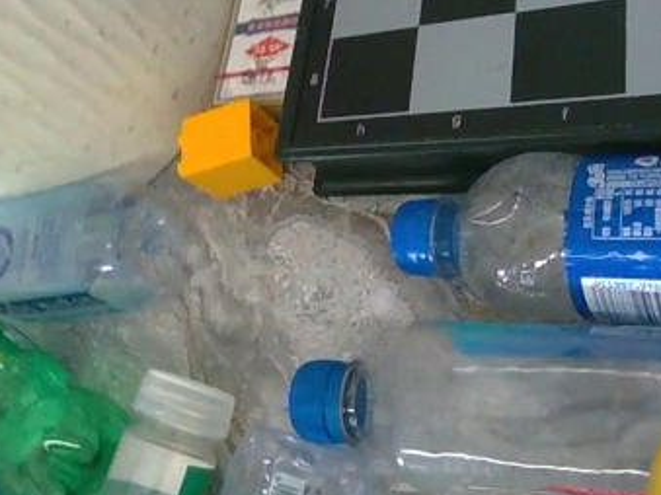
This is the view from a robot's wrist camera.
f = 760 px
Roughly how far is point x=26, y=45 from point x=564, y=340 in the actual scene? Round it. roughly 23 centimeters
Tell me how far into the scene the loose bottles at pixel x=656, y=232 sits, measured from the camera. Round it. roughly 23 centimeters
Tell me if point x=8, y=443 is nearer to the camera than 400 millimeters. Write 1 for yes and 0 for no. 1
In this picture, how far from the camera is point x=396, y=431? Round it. roughly 25 centimeters
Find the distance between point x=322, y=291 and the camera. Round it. roughly 34 centimeters
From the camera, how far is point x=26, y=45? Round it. roughly 30 centimeters
